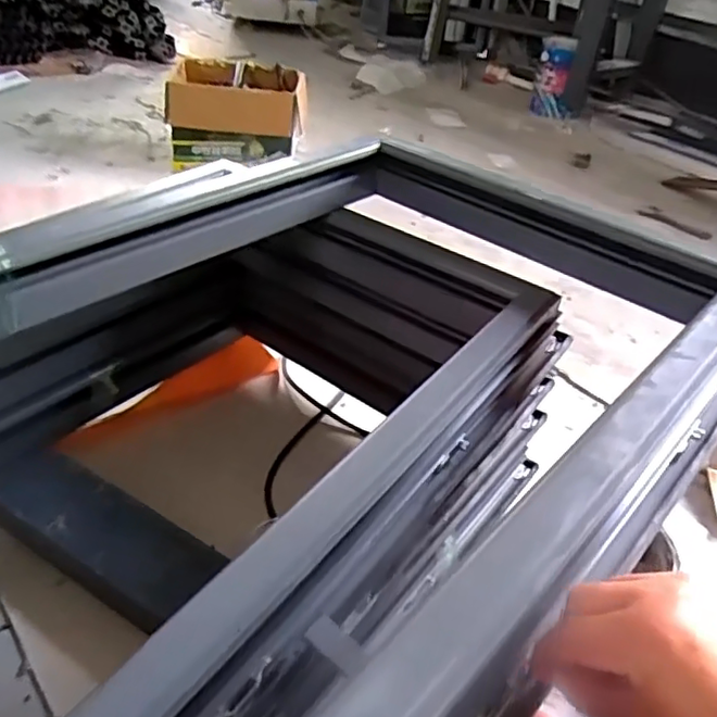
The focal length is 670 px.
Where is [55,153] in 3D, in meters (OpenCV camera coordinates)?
(-0.820, -0.555, 1.808)

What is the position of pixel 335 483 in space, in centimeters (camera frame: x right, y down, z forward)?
(-1.7, 9.4, 49.9)

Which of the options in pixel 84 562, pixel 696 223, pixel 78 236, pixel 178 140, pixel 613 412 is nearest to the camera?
pixel 613 412

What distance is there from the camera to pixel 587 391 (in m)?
1.232

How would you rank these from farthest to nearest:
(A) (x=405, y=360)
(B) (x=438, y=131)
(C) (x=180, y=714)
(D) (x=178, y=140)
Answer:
(B) (x=438, y=131)
(D) (x=178, y=140)
(A) (x=405, y=360)
(C) (x=180, y=714)

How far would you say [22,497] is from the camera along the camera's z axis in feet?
2.589

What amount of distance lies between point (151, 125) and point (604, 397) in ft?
5.192

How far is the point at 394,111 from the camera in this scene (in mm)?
2377

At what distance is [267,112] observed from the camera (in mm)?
1704

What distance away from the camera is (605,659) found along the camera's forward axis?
313mm

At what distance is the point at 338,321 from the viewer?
992mm

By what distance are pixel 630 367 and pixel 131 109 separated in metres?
1.738

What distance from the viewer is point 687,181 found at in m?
2.220

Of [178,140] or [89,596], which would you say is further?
[178,140]

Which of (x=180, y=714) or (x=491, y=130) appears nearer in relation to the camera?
(x=180, y=714)

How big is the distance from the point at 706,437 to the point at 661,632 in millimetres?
290

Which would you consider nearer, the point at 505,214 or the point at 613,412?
the point at 613,412

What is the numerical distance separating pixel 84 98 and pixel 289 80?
78.5cm

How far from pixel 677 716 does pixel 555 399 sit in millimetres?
919

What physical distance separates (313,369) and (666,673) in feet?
2.678

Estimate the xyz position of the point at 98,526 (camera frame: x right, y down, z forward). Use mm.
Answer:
(-305, 197, 783)

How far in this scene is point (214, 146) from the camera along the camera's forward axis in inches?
68.85

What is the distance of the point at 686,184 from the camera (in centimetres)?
220.7
